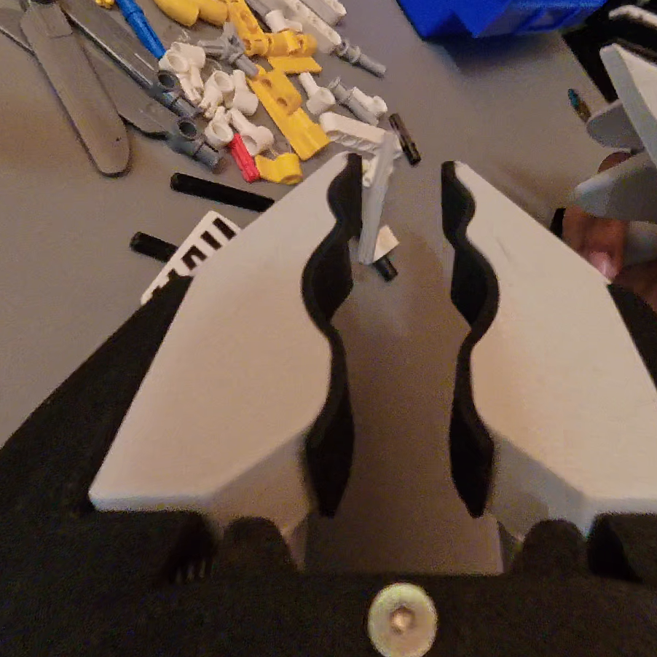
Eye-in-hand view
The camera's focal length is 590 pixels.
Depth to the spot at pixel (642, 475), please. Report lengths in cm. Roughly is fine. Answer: 7 centimetres.
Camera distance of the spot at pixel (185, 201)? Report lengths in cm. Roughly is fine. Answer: 16 centimetres.
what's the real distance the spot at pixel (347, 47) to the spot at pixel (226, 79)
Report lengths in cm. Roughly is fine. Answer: 8 centimetres.
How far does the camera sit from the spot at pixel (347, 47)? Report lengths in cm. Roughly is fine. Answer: 23 centimetres.
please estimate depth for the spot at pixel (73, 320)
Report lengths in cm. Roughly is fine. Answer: 14 centimetres.
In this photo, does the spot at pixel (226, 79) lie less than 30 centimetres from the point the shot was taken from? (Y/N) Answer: Y.
